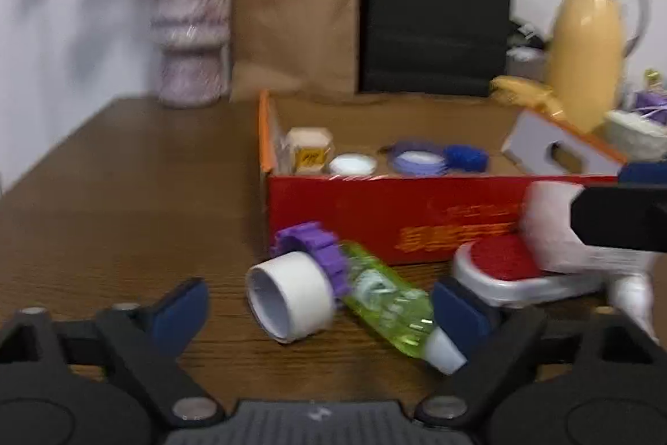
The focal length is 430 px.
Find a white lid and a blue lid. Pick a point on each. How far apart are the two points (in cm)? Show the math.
White lid: pixel (351, 164), depth ≈ 41.7 cm
Blue lid: pixel (465, 158), depth ≈ 45.6 cm
Gap across the image ≈ 13.0 cm
Depth gap = 45.6 − 41.7 = 3.9 cm
Straight-line distance = √(gap across the image² + depth gap²) = √(13.0² + 3.9²) = 13.6 cm
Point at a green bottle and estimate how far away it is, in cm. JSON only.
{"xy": [390, 305], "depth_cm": 21.8}
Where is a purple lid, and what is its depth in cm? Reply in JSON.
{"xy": [415, 159], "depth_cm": 46.0}
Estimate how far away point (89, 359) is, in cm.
8.3
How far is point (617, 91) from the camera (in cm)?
58.8
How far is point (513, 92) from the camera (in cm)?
58.0
